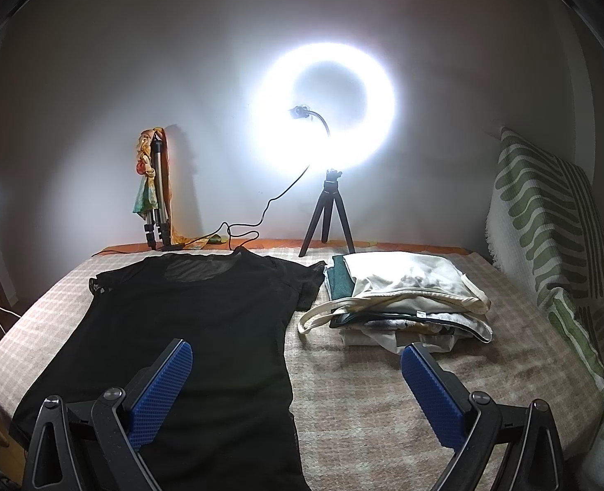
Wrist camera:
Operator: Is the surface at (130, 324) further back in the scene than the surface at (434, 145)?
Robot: No.
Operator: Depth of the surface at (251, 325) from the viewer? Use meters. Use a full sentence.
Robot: Relative to the camera, the surface at (251, 325) sits at a depth of 0.342 metres.
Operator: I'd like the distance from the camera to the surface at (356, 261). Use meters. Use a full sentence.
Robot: The depth of the surface at (356, 261) is 0.408 metres.
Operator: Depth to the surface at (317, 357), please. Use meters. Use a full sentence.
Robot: The estimated depth of the surface at (317, 357) from the camera is 0.299 metres.
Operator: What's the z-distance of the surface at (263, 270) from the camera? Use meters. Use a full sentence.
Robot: The camera is separated from the surface at (263, 270) by 0.484 metres.
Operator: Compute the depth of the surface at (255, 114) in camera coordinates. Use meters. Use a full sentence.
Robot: From where the picture was taken, the surface at (255, 114) is about 0.567 metres away.
